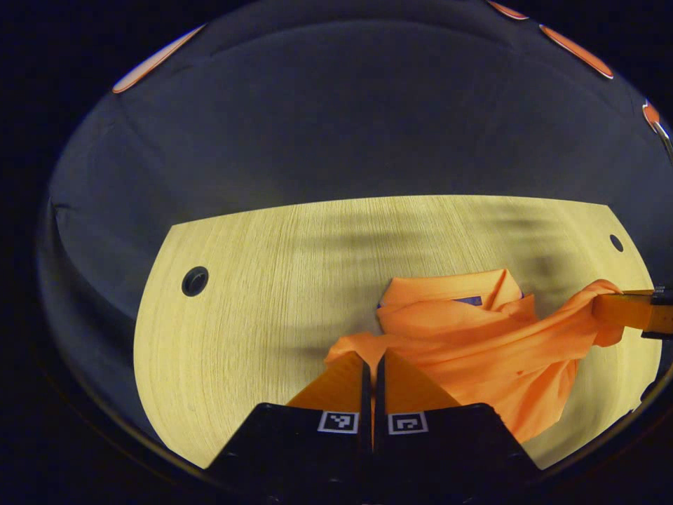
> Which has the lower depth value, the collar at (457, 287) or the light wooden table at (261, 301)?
The collar
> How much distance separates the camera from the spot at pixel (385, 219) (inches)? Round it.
13in
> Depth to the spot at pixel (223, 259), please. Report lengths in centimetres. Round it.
34cm
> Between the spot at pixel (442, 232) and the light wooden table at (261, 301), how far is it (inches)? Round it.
11in
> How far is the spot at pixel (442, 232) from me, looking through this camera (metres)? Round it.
0.30m
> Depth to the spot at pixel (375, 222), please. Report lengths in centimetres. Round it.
33cm
